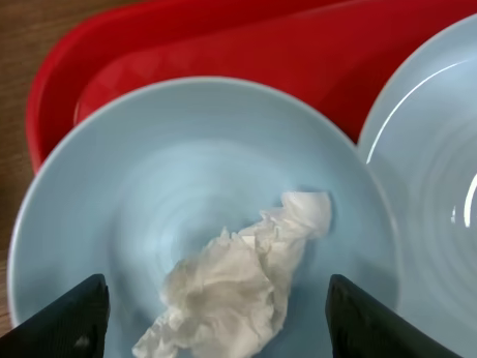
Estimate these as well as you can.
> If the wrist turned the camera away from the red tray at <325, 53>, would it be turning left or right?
Left
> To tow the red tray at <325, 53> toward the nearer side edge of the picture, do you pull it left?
No
